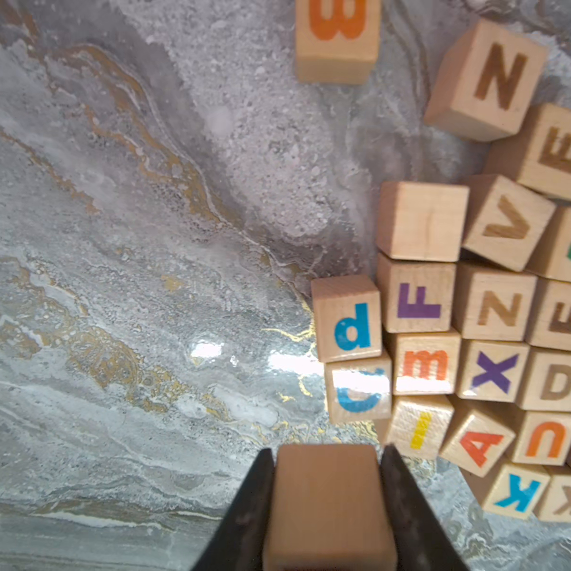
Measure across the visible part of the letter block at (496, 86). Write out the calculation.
True size ≈ 3.7 cm
Edges: (441, 66), (531, 99)
Size in pixels = √((531 - 441)² + (99 - 66)²) = 96 px
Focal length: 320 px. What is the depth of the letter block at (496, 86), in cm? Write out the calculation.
Distance from the camera = focal length × true size / size in pixels = 320 × 3.7 / 96 = 12.3 cm
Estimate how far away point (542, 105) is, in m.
0.124
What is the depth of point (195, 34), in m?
0.133
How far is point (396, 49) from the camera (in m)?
0.141
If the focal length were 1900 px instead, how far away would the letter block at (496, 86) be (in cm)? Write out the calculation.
Distance from the camera = focal length × true size / size in pixels = 1900 × 3.7 / 96 = 73.2 cm
